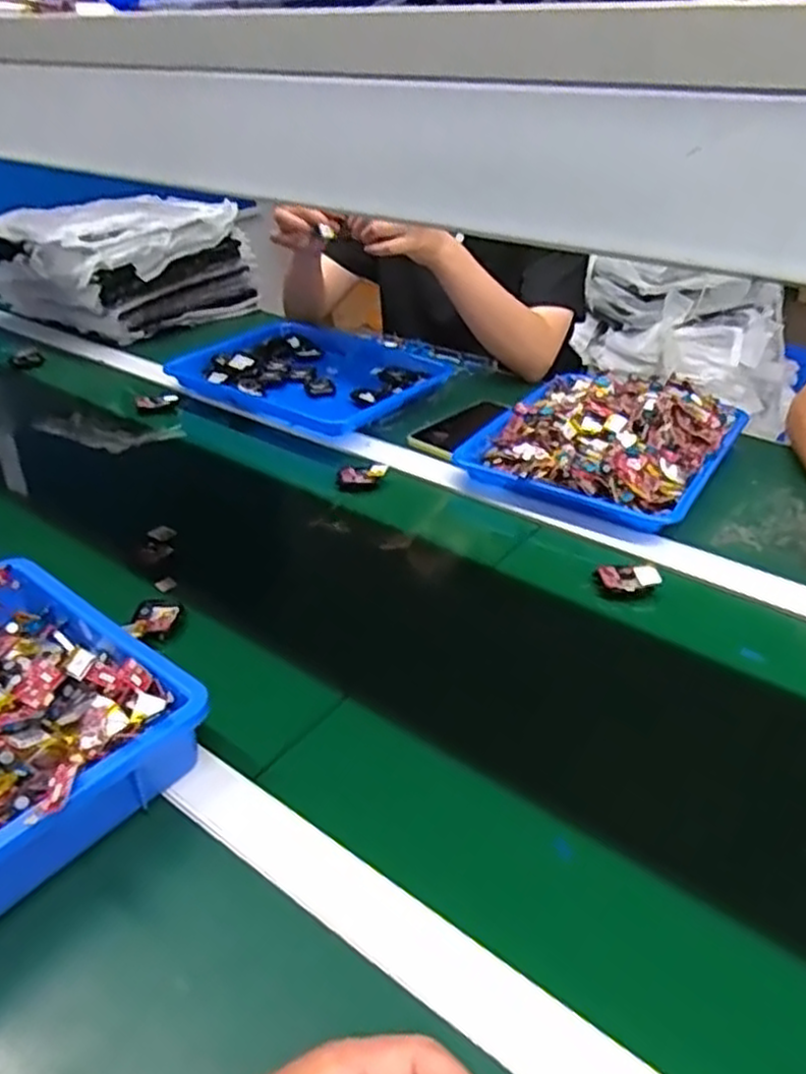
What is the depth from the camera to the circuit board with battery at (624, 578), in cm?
67.6
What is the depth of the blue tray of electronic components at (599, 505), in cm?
86.8
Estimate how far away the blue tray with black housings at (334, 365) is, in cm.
106.4
